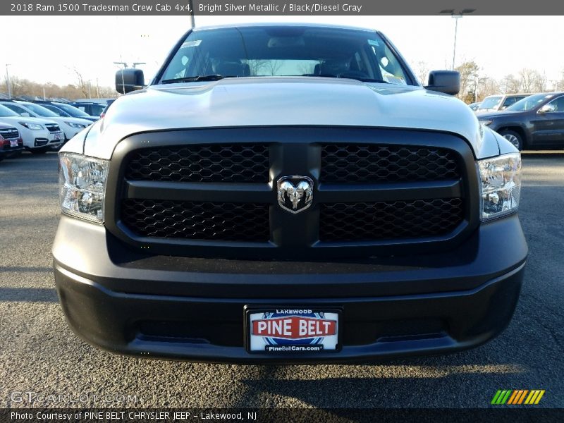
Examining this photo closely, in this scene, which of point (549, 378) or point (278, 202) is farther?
point (549, 378)

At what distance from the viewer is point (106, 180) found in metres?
1.67

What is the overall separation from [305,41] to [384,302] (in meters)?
2.21

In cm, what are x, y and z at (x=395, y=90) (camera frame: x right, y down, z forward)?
(59, -63, 229)

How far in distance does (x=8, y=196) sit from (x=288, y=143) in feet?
21.4

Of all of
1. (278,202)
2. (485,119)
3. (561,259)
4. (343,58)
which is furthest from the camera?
(485,119)

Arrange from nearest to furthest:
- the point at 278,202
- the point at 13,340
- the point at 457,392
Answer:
the point at 278,202
the point at 457,392
the point at 13,340

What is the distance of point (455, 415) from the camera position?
6.25 feet

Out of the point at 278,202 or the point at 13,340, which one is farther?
the point at 13,340

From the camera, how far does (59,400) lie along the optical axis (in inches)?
77.7

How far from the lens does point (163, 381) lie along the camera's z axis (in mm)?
2127

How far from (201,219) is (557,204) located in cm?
581

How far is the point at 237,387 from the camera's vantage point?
2090 millimetres

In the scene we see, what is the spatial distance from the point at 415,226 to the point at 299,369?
3.24 ft

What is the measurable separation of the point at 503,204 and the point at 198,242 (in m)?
1.24

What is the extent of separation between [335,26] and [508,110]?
34.7 feet

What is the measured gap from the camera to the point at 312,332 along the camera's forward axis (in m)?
1.59

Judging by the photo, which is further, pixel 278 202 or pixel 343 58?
pixel 343 58

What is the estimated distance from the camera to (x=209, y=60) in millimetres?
2979

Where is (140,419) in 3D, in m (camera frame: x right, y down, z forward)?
(-0.60, 0.89, 1.88)

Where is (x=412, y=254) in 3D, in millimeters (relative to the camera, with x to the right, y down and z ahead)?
(504, 164, 1695)

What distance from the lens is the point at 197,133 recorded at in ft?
5.23

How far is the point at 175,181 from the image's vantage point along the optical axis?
5.38 ft
